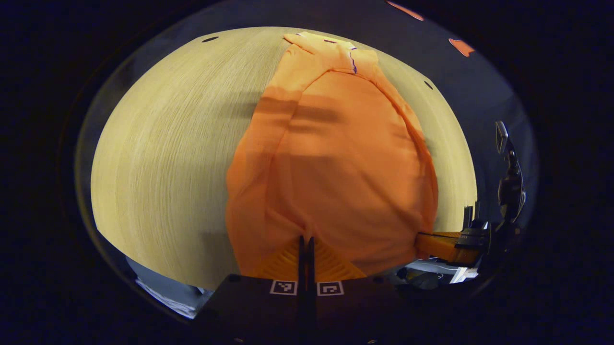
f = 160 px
Is the surface at <274, 217> at less than 6 cm from the camera?
=> no
Give the pixel coordinates of an orange shirt.
=> <336, 163>
Camera-to-surface at <301, 252> range?
=> 10.8 cm
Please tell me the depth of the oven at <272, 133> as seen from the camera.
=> not in view
